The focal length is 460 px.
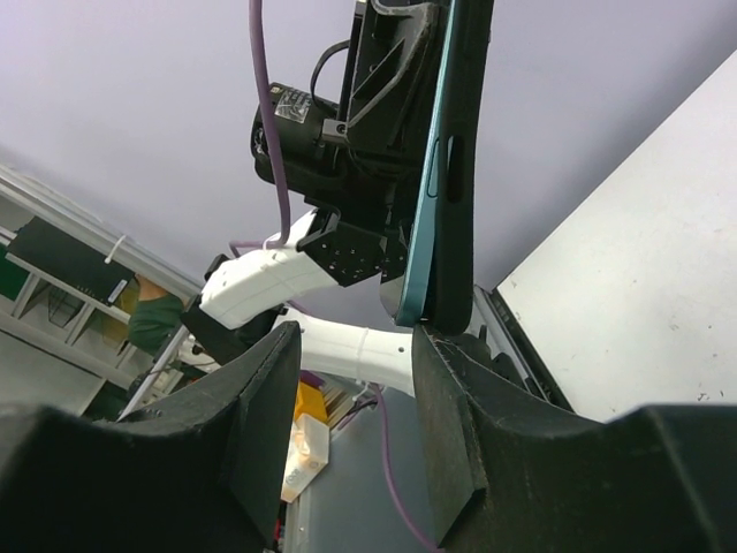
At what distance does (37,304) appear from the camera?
261.2 centimetres

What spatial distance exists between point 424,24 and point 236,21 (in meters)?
0.54

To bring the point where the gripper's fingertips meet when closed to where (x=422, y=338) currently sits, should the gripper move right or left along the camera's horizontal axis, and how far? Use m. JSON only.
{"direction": "right", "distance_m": 0.019}

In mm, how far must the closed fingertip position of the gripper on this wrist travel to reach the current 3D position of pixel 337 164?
210

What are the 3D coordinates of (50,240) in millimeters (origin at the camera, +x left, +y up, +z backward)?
(573, 63, -814)

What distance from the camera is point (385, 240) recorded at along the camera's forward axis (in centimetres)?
36.2

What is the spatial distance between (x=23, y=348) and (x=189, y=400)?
3270 mm

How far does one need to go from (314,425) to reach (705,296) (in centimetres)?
71.9

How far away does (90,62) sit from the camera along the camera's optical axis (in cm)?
60.9

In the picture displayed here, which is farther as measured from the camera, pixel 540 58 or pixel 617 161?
pixel 617 161

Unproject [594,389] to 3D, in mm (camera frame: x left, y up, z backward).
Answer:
(-255, -128, -502)

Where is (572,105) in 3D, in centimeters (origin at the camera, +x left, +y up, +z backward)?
(-31.4, 25.8, -68.4)

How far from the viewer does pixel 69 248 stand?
0.82m

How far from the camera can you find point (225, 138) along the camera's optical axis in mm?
663

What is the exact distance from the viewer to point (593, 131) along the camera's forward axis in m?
0.70

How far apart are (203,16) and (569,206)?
0.62 m

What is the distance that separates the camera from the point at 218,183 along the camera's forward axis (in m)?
0.69

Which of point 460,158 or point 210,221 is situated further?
point 210,221

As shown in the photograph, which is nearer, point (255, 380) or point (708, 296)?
point (255, 380)

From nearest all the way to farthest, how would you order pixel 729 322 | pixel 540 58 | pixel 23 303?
pixel 729 322 → pixel 540 58 → pixel 23 303

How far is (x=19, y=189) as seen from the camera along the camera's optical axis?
0.66 m

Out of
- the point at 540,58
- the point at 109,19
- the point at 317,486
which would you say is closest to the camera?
the point at 109,19

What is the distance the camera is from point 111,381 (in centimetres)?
284.4

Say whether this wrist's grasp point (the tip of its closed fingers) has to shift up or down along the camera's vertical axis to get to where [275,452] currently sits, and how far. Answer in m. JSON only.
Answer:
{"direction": "down", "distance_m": 0.024}

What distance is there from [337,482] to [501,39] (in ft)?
2.55

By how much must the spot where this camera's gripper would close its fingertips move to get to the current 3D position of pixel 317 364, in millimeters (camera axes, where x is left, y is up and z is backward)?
(54, -86, -383)

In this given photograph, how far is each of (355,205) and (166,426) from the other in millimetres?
303
